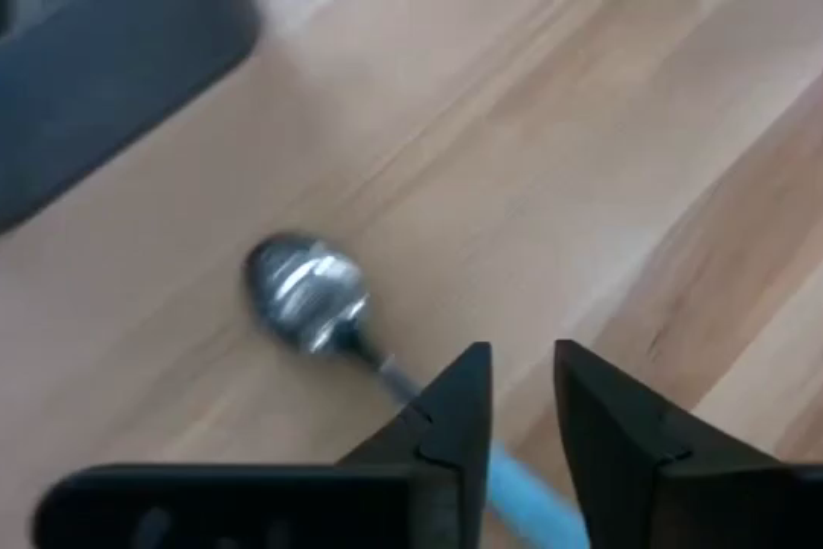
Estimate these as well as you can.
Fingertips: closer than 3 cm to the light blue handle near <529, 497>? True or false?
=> False.
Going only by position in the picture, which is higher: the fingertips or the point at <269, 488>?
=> The fingertips.
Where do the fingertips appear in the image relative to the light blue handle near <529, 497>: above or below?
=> Above.
